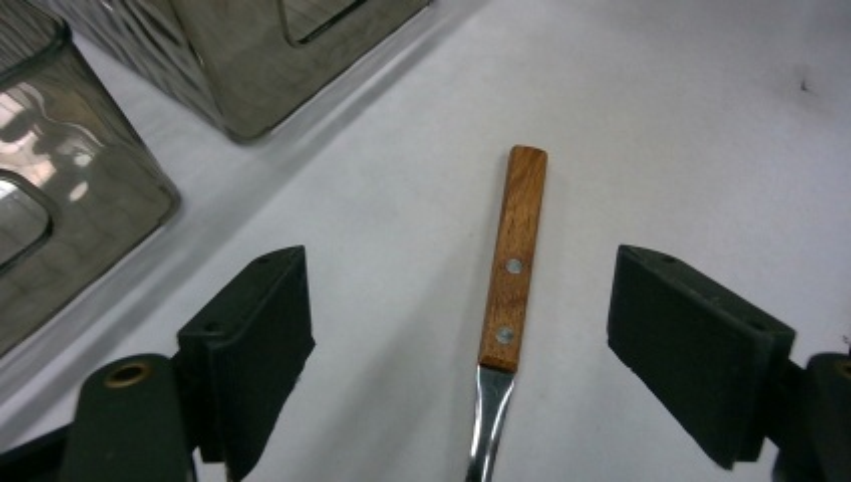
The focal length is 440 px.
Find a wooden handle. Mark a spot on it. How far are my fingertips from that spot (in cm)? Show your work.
Where the fingertips would meet: at (462, 270), depth ≈ 11.4 cm
Wooden handle: at (526, 163), depth ≈ 18.4 cm
Ahead = object depth − fingertip depth = 18.4 − 11.4 = 7.0 cm
Right of the fingertips ≈ 3.3 cm
Down from the fingertips ≈ -4.0 cm
Total distance = √(ahead² + right² + down²) = √(7.0² + 3.3² + (-4.0)²) = 8.7 cm
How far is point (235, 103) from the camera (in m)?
0.17
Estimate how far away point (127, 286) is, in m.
0.16
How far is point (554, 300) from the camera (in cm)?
16.7
